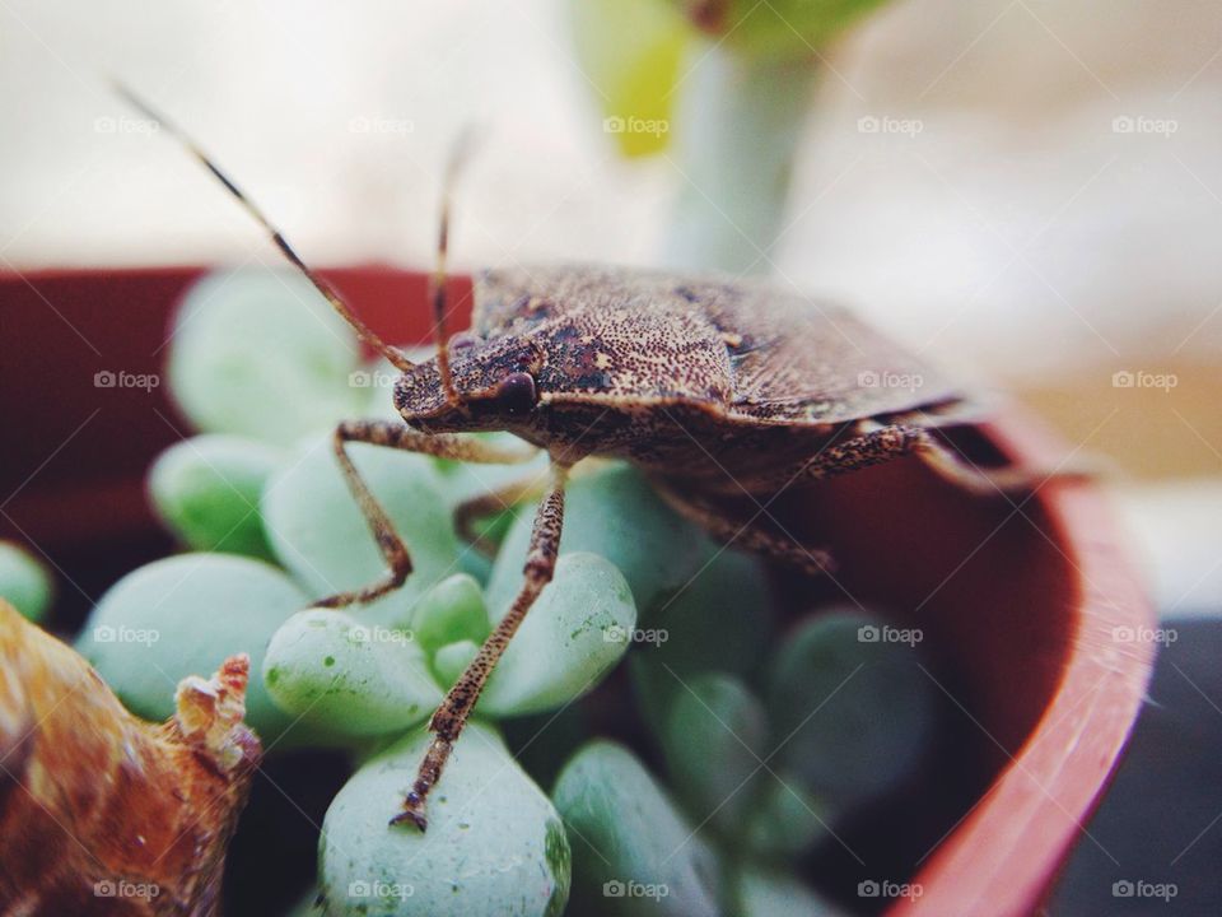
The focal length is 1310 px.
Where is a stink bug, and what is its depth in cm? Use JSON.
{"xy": [635, 406], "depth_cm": 3.0}
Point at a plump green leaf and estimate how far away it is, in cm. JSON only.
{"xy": [189, 631], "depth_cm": 2.6}
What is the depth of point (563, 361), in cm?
3.0
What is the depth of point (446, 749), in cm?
2.5
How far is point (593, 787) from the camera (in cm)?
2.6
